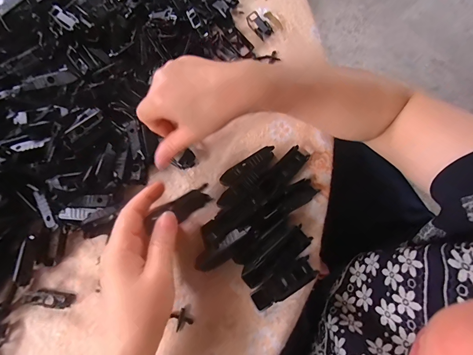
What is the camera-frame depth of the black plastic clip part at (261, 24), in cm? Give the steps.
Edges: (249, 13), (269, 36)
Real size parallel to the image plane ≈ 4.0 cm
Size in the image = sqrt((269 - 249)^2 + (36 - 13)^2) = 30 px
Focal length ≈ 290 px
Depth = focal length * real size / size in the image = 290 * 4.0 / 30 = 38.7 cm
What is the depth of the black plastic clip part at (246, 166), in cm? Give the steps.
Edges: (219, 182), (274, 148)
Real size parallel to the image plane ≈ 6.8 cm
Size in the image = sqrt((274 - 219)^2 + (182 - 148)^2) = 65 px
Depth = focal length * real size / size in the image = 290 * 6.8 / 65 = 30.3 cm
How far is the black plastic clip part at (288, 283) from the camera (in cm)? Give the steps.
Edges: (253, 302), (311, 266)
Real size parallel to the image plane ≈ 6.5 cm
Size in the image = sqrt((311 - 253)^2 + (302 - 266)^2) = 68 px
Depth = focal length * real size / size in the image = 290 * 6.5 / 68 = 27.7 cm
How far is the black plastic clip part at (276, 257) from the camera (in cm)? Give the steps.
Edges: (244, 282), (306, 235)
Real size parallel to the image plane ≈ 7.3 cm
Size in the image = sqrt((306 - 244)^2 + (282 - 235)^2) = 78 px
Depth = focal length * real size / size in the image = 290 * 7.3 / 78 = 27.1 cm
